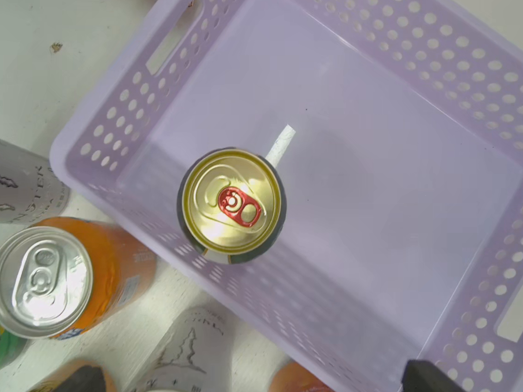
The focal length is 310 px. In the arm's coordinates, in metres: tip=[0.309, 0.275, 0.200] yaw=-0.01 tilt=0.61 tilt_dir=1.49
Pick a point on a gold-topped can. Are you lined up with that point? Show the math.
Gold-topped can: pixel (231, 205)
Spot straight below the gripper: (225, 307)
Error right in the image ≈ 0.002 m
Error up in the image ≈ 0.057 m
Image right, in the arm's axes = (cos(yaw), sin(yaw)) = (cos(-0.01), sin(-0.01)) = (1.000, -0.010)
Image up, in the arm's axes = (-sin(yaw), cos(yaw)) = (0.010, 1.000)
Move = error right * image right + error up * image up = 0.002 * (1.000, -0.010) + 0.057 * (0.010, 1.000) = (0.003, 0.057) m
Goal = tip + move = (0.309, 0.275) + (0.003, 0.057) = (0.312, 0.332) m
Distance to move = sqrt(0.003^2 + 0.057^2) = 0.057 m
Lined up (within 0.02 m)? 0.057 >= 0.02, so no
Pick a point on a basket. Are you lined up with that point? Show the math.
Basket: pixel (391, 27)
Spot straight below the gripper: (225, 307)
Error right in the image ≈ 0.134 m
Error up in the image ≈ 0.204 m
Image right, in the arm's axes = (cos(yaw), sin(yaw)) = (cos(-0.01), sin(-0.01)) = (1.000, -0.010)
Image up, in the arm's axes = (-sin(yaw), cos(yaw)) = (0.010, 1.000)
Move = error right * image right + error up * image up = 0.134 * (1.000, -0.010) + 0.204 * (0.010, 1.000) = (0.136, 0.203) m
Goal = tip + move = (0.309, 0.275) + (0.136, 0.203) = (0.445, 0.478) m
Distance to move = sqrt(0.136^2 + 0.203^2) = 0.244 m
Lined up (within 0.02 m)? 0.244 >= 0.02, so no
